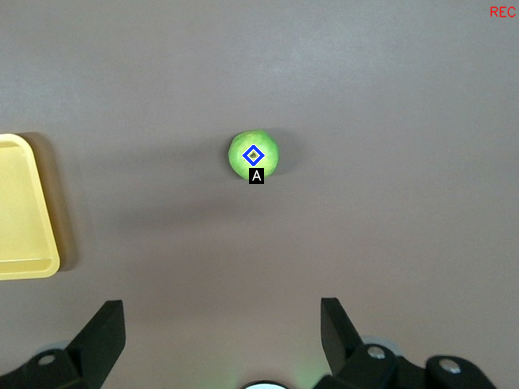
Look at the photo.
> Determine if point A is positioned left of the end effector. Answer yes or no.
no
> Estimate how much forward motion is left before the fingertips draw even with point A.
approx. 33.4 cm
